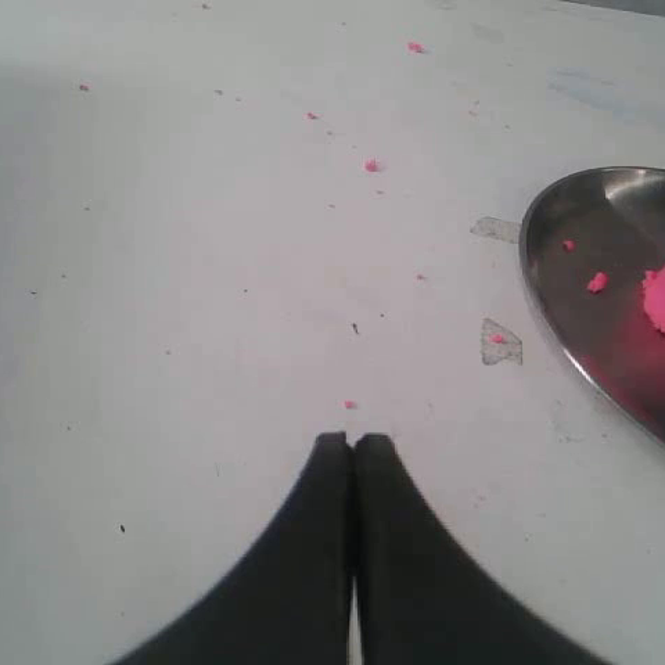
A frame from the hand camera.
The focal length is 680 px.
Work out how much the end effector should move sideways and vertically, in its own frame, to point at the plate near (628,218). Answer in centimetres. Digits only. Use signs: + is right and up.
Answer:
[17.6, -3.0]
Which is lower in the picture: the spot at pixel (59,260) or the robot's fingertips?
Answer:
the robot's fingertips
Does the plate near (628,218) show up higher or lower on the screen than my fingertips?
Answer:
higher
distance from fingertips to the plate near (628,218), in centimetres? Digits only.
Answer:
36.7
